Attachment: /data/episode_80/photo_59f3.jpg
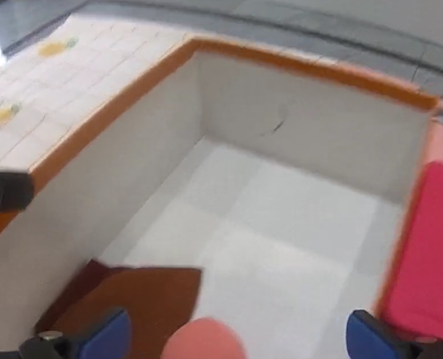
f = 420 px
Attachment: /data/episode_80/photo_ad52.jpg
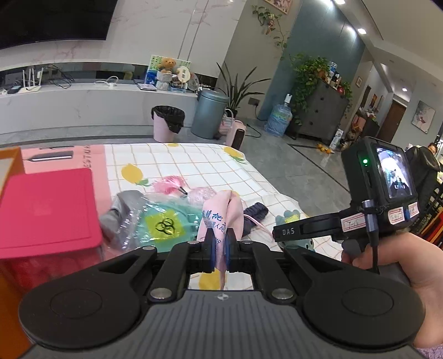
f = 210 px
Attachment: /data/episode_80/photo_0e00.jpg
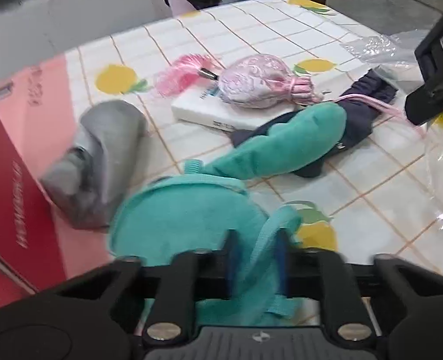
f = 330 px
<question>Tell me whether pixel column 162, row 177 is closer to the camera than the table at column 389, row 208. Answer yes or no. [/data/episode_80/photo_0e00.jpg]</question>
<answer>no</answer>
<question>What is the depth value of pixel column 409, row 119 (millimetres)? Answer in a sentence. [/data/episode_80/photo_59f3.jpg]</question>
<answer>Along the camera's viewing axis, pixel column 409, row 119 is 294 millimeters out.</answer>
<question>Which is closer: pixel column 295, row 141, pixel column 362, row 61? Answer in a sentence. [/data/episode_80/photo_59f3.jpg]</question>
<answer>Looking at pixel column 295, row 141 and pixel column 362, row 61, the camera sits closer to pixel column 295, row 141.</answer>
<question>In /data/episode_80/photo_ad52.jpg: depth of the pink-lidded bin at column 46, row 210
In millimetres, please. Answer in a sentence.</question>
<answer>Measured from the camera, the pink-lidded bin at column 46, row 210 is 141 millimeters away.</answer>
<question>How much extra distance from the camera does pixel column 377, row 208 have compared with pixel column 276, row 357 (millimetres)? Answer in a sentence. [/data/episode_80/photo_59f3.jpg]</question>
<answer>The additional distance from the camera to pixel column 377, row 208, beyond pixel column 276, row 357, is 82 millimeters.</answer>
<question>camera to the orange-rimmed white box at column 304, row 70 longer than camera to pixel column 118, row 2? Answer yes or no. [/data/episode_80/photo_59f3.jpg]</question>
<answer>no</answer>
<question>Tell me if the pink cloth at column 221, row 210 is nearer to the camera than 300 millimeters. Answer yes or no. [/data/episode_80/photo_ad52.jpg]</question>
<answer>yes</answer>
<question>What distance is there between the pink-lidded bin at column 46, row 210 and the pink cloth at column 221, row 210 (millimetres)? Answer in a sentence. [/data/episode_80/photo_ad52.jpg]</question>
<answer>distance from the pink-lidded bin at column 46, row 210 to the pink cloth at column 221, row 210 is roughly 163 millimeters</answer>
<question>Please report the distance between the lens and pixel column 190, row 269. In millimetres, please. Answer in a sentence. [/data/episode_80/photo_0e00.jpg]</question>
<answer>From the lens, pixel column 190, row 269 is about 91 millimeters away.</answer>
